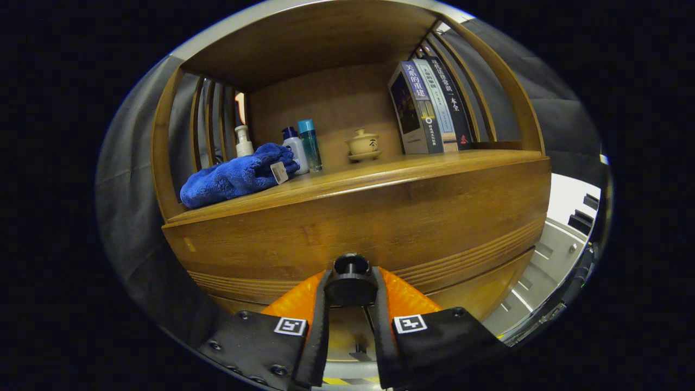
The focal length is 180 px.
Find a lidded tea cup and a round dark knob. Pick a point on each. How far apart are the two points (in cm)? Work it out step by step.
Lidded tea cup: at (364, 144), depth ~ 40.7 cm
Round dark knob: at (351, 282), depth ~ 10.7 cm
Difference across the image ~ 22.3 cm
Depth difference = 40.7 - 10.7 = 30.0 cm
Straight-line distance = sqrt(difference across the image**2 + depth difference**2) = sqrt(22.3**2 + 30.0**2) = 37.4 cm
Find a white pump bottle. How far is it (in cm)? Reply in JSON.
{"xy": [243, 142], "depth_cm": 38.3}
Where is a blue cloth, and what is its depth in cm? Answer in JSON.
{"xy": [237, 176], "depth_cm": 18.4}
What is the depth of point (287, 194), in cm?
14.0
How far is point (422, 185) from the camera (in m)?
0.13
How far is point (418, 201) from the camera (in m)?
0.14
